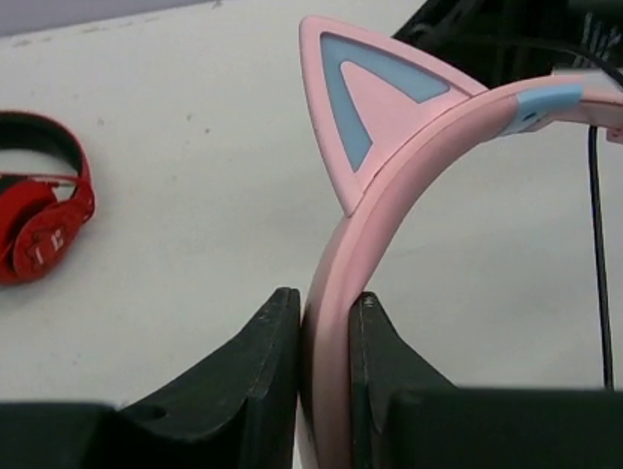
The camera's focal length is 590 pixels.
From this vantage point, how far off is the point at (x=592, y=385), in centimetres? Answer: 51.1 cm
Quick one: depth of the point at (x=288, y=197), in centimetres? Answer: 58.7 cm
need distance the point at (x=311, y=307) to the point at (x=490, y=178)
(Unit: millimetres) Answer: 546 mm
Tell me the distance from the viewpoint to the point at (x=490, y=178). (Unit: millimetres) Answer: 636 mm
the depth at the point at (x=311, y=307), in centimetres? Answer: 13.3 cm
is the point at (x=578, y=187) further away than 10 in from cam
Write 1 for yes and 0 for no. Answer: 1
